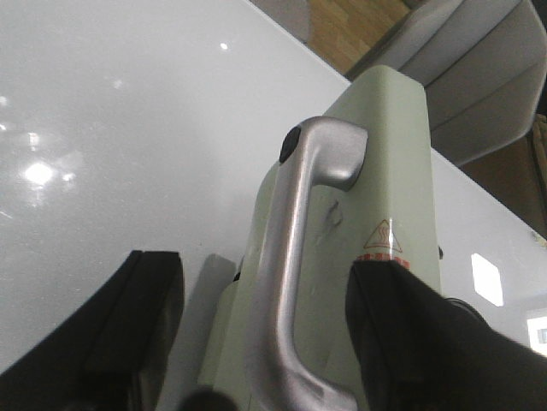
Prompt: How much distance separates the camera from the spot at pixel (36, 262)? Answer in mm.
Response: 309 mm.

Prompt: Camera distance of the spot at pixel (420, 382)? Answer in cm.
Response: 7.2 cm.

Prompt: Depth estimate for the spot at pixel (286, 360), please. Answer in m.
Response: 0.144 m.

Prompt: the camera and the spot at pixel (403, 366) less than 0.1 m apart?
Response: Yep.

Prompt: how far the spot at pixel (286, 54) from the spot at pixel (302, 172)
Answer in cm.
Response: 45.7 cm.

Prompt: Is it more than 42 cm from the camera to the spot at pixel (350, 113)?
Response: Nope.

